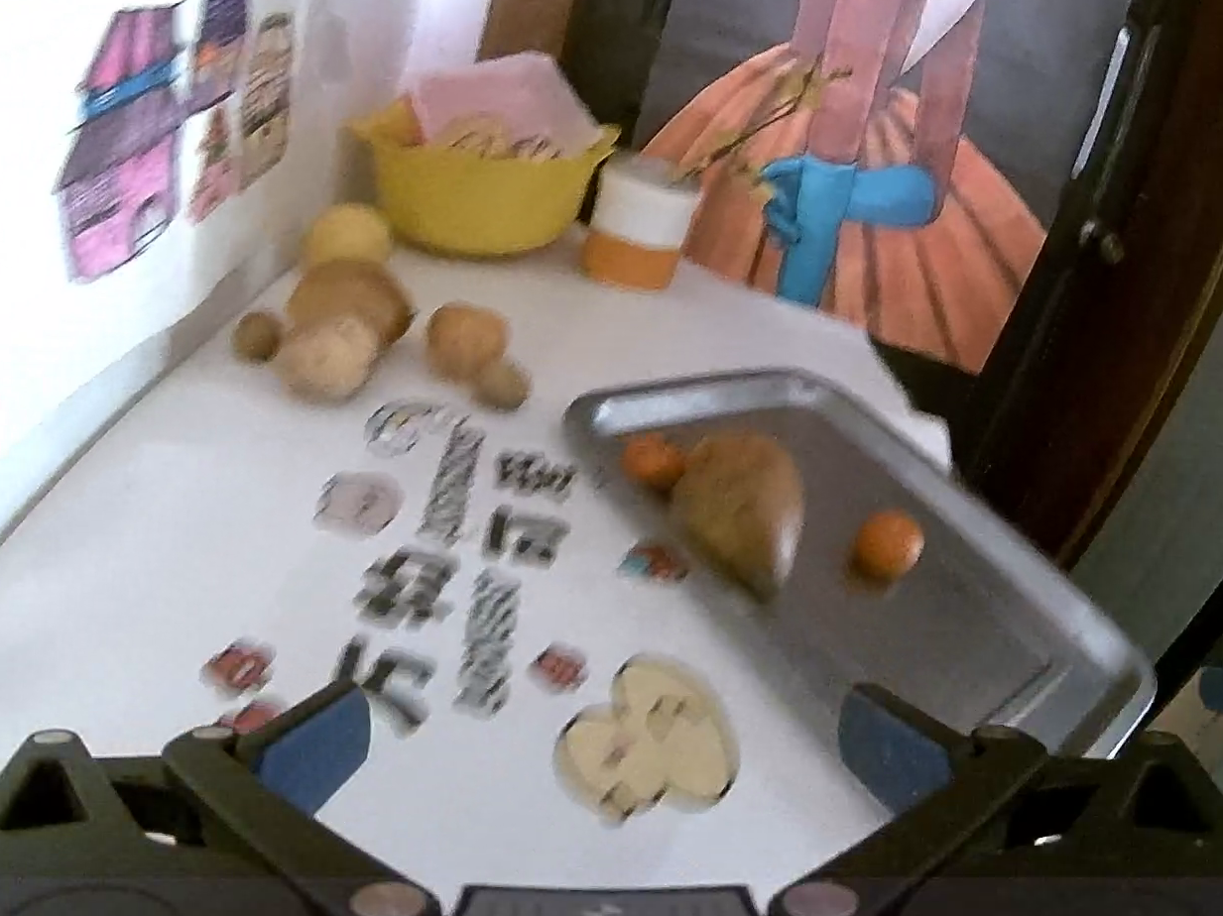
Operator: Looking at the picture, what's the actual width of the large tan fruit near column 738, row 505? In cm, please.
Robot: 5.9 cm.
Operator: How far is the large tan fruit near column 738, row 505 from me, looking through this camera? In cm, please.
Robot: 29.8 cm.
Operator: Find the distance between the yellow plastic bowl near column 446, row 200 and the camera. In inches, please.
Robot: 19.4 in.
